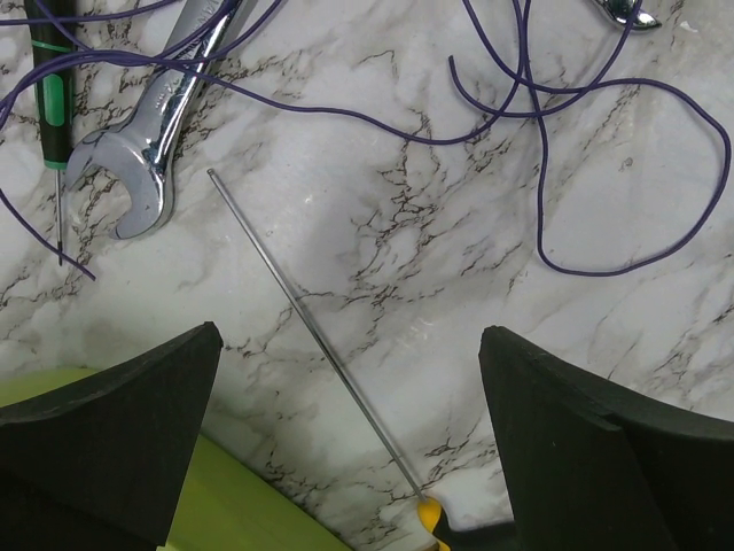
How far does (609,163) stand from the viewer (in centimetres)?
18.2

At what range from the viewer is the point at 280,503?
0.798 ft

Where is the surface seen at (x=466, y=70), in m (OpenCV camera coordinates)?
(0.038, -0.083, 0.176)

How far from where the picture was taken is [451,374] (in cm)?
22.2

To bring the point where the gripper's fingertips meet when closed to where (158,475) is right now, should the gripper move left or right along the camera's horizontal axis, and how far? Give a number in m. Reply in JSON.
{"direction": "left", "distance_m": 0.044}

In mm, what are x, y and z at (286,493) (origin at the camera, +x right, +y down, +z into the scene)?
(-49, 123, 259)

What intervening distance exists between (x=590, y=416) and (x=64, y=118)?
225mm

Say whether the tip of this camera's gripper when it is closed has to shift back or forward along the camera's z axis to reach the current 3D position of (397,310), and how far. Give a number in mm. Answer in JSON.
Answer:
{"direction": "forward", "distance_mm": 64}

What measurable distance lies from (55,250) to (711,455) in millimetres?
262

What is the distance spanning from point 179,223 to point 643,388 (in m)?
0.23

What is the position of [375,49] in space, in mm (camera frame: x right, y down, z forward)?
(2, -92, 177)

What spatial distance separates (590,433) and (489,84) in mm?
145

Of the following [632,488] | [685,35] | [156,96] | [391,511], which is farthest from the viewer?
[391,511]

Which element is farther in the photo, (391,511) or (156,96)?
(391,511)

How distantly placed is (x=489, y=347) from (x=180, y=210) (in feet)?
0.50

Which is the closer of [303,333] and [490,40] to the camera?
[490,40]

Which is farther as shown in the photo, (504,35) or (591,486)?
(504,35)

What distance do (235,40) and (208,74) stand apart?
0.062 feet

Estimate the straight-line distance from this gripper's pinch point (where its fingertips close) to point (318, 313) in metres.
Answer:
0.07

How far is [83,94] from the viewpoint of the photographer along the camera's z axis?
0.640ft

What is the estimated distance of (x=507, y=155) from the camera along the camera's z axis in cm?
18.5

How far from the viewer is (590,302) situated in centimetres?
20.2

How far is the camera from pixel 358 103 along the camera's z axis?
18.5cm

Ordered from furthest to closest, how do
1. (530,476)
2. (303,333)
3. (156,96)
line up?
(303,333)
(156,96)
(530,476)

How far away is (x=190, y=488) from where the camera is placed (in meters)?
0.20

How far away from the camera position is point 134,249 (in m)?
0.22

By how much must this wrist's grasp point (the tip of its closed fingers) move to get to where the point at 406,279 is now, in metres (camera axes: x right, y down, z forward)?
(0.023, -0.019, 0.059)
